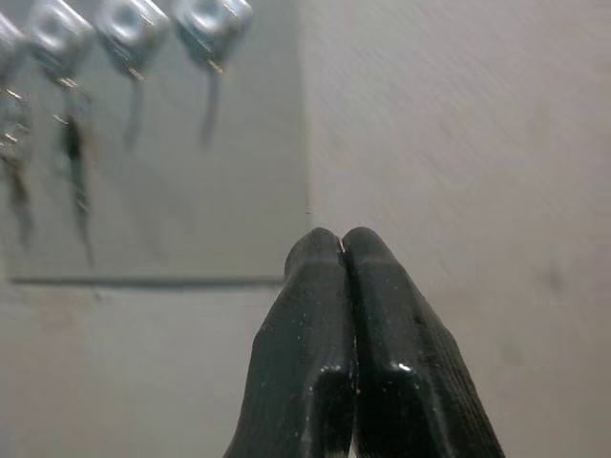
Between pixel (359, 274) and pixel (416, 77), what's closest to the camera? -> Pixel (359, 274).
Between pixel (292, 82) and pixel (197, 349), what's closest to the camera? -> Pixel (292, 82).
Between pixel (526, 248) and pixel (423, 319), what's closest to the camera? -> Pixel (423, 319).
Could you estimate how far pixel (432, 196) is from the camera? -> 27.6 cm.
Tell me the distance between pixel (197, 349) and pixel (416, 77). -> 28.7 cm.
